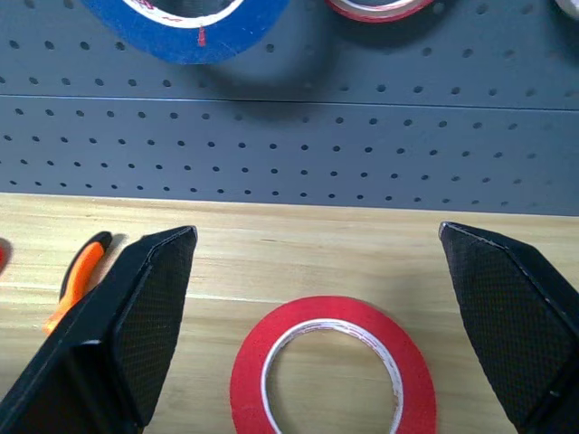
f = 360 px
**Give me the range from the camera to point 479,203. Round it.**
Close to 30 centimeters.

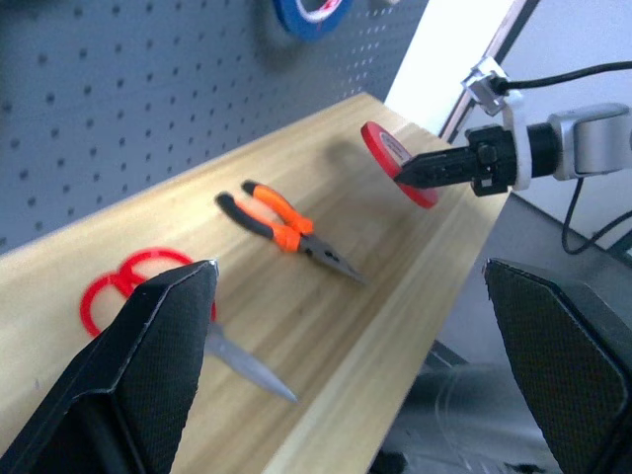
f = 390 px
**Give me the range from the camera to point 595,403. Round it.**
Close to 6 centimeters.

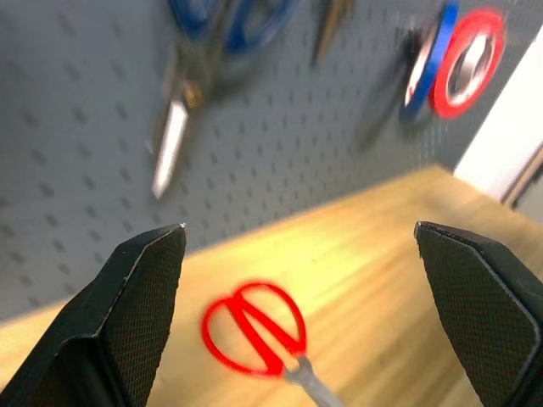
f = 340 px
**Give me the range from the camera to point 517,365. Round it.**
Close to 6 centimeters.

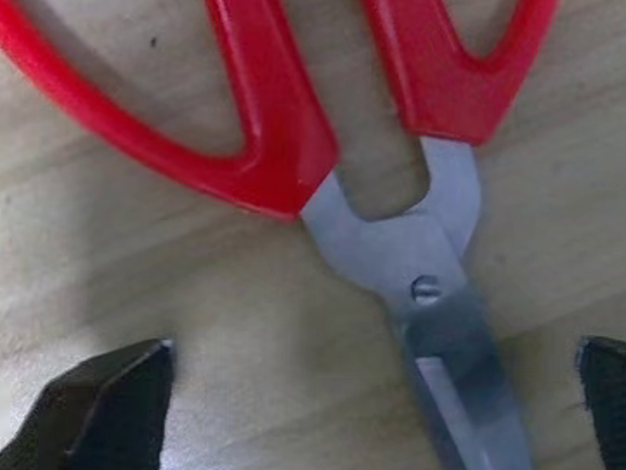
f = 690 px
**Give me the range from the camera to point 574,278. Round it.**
Close to 11 centimeters.

